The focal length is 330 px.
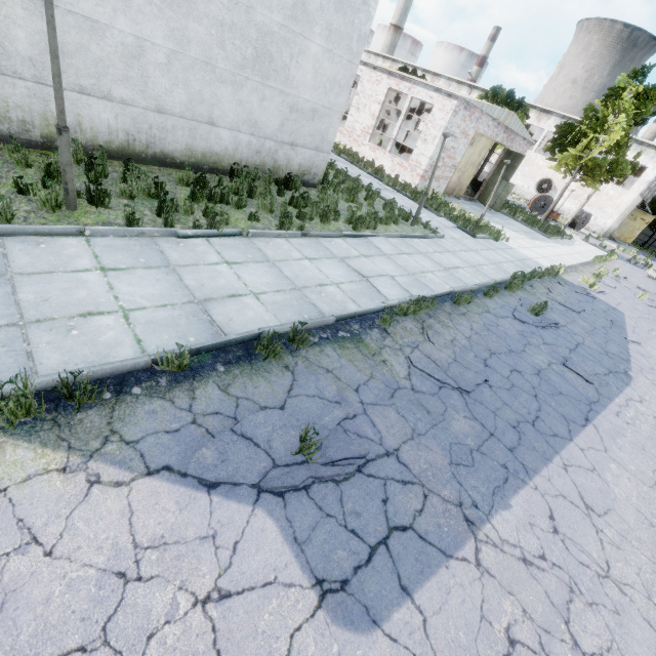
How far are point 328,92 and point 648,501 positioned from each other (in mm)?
12474

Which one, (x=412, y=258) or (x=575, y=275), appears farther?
(x=575, y=275)

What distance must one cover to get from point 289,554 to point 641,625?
3.87 metres

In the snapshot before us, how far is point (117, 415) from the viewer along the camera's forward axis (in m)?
3.28

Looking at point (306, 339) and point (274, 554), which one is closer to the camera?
point (274, 554)

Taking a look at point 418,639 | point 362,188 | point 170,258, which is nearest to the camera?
point 418,639

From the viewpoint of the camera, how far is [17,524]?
7.93 feet

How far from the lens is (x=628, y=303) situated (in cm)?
1590

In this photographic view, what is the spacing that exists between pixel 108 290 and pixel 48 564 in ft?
11.0

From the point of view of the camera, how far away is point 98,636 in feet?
7.01

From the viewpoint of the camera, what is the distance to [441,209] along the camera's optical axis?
16422mm

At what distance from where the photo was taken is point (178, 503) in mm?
2871

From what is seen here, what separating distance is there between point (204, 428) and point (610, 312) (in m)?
16.3

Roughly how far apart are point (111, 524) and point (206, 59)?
32.0 feet

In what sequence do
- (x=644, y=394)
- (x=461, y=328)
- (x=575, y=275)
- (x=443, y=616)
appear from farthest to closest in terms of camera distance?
(x=575, y=275) → (x=644, y=394) → (x=461, y=328) → (x=443, y=616)

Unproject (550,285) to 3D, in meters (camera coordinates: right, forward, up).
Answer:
(9.14, 13.45, 1.74)

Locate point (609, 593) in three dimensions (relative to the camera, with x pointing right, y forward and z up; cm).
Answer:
(310, 362, -293)

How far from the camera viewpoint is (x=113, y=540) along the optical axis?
8.30ft

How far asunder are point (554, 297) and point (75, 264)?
14.1 metres

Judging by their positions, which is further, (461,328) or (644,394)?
(644,394)

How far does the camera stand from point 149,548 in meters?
2.56

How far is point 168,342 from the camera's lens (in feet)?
13.9

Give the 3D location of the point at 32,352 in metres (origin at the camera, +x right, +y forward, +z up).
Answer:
(-3.15, 3.49, -0.26)
